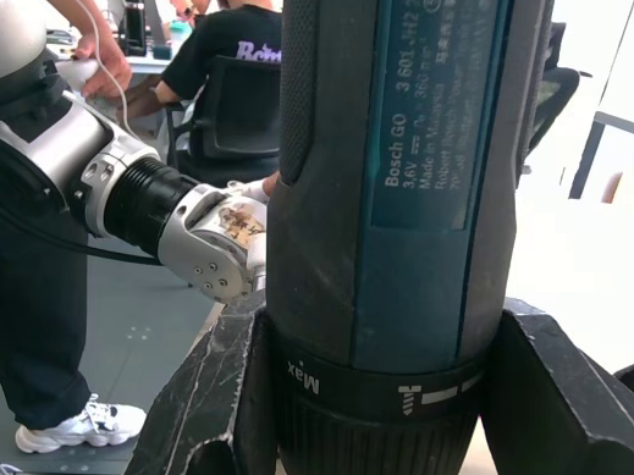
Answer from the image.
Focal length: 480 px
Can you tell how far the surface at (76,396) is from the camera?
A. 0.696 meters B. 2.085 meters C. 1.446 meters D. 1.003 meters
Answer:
D
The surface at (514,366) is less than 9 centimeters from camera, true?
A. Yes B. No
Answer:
A
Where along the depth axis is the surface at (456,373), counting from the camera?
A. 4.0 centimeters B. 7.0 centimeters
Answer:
B
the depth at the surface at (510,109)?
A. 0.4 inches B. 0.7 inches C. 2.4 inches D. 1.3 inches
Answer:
C
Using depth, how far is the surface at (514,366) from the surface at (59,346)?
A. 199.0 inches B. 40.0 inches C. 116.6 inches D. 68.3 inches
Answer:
B
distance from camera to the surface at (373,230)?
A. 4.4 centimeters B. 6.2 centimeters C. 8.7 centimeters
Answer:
B
